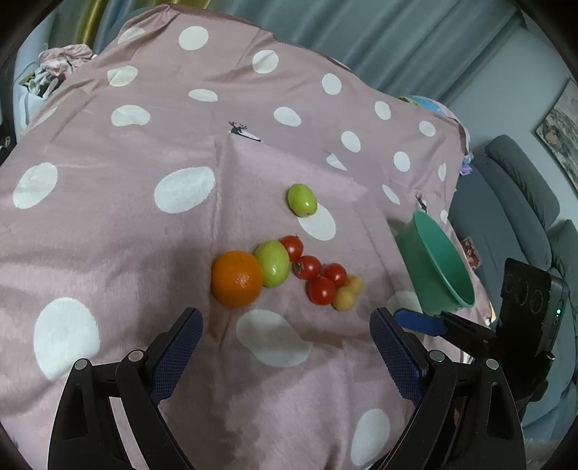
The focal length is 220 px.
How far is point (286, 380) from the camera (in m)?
0.145
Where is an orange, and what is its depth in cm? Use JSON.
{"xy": [237, 278], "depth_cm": 16.4}
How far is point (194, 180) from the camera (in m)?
0.213
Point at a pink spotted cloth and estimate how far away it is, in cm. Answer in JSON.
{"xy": [108, 224], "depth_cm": 15.7}
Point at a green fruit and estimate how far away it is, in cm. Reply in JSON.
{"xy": [273, 263], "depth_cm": 19.8}
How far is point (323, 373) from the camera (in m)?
0.157
